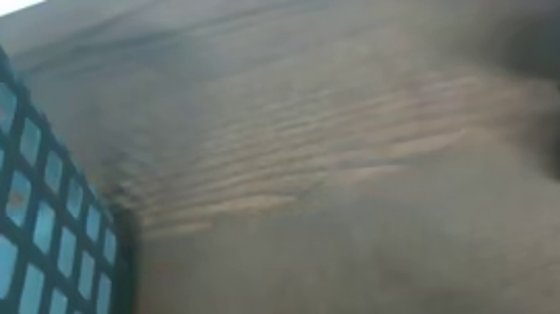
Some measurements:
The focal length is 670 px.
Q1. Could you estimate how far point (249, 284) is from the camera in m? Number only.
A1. 0.408

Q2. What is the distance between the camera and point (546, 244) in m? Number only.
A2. 0.362

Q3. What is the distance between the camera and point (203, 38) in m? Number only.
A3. 0.578

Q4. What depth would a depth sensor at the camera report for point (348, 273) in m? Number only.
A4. 0.391

